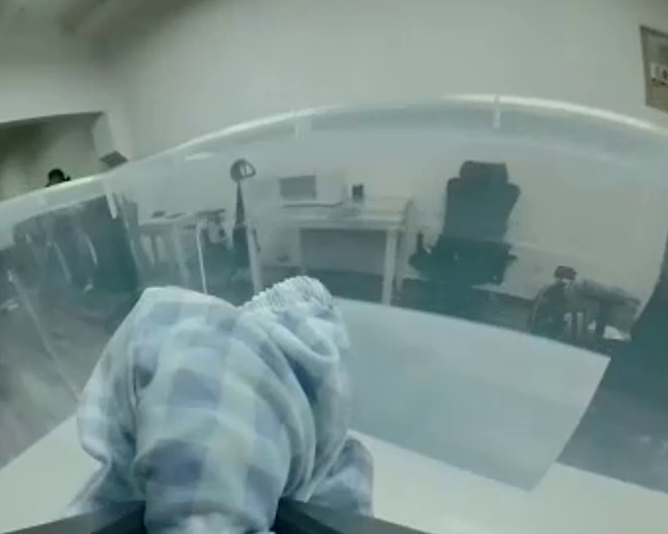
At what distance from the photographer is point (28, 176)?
3694 mm

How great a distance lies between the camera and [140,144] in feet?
9.872

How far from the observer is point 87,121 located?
3019 mm

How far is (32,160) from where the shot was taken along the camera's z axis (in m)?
3.520

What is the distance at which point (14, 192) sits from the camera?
157.18 inches
